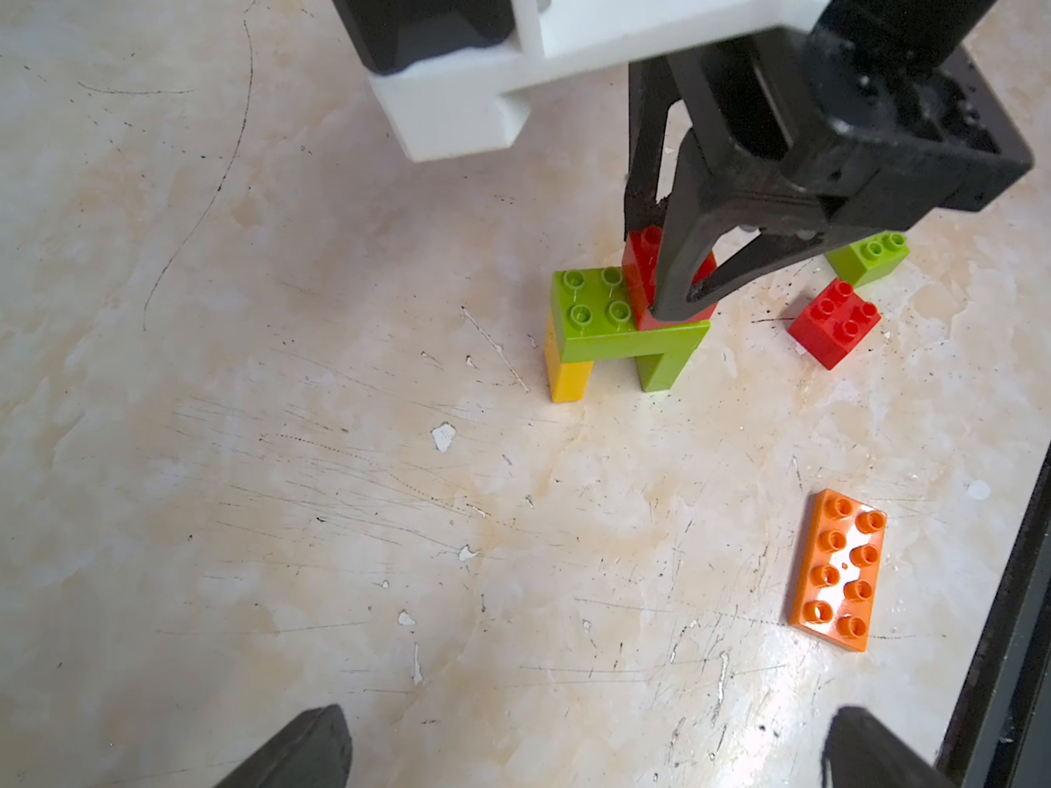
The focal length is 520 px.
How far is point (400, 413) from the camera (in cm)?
25.6
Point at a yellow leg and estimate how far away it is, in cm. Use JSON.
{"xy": [568, 373], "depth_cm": 23.8}
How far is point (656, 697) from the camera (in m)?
0.223
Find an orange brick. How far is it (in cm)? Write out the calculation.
Location: (847, 528)
Edge pixels: (827, 638), (849, 498)
Apparent size = √((849 − 827)² + (638 − 498)²) = 142 px
Physical size ≈ 6.2 cm
Depth = focal length × physical size ÷ apparent size = 520 × 6.2 ÷ 142 = 22.7 cm
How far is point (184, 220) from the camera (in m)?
0.281
